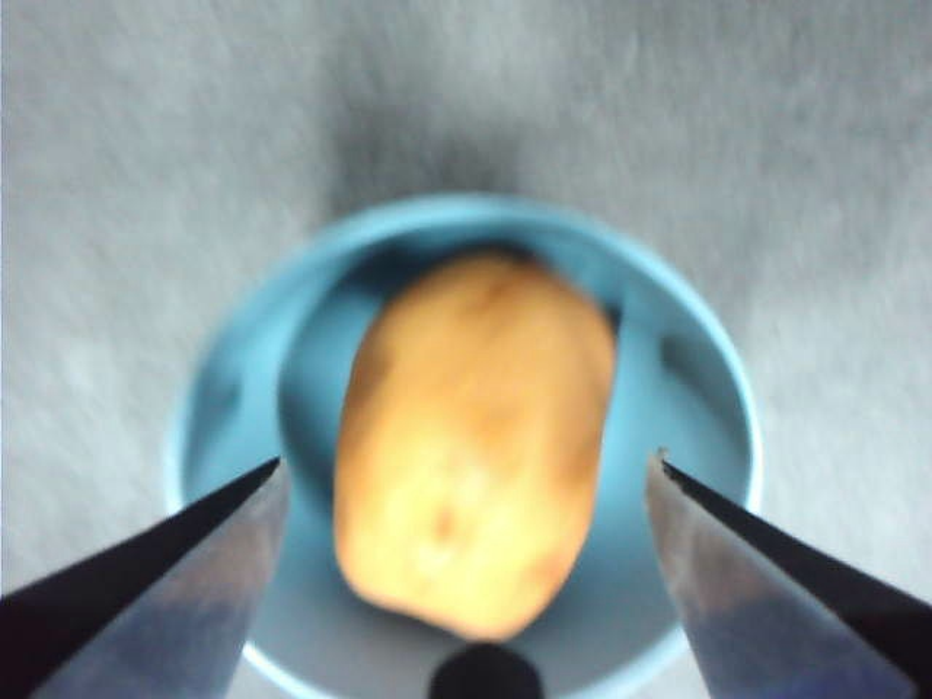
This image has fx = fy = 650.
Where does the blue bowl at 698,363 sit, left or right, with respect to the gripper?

right

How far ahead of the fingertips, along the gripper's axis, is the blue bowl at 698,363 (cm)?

1.7 centimeters forward.

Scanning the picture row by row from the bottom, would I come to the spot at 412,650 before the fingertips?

Yes.

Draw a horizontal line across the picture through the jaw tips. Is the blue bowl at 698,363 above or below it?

In the picture, the blue bowl at 698,363 is above the jaw tips.

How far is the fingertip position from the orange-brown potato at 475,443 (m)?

It's 0.006 meters.

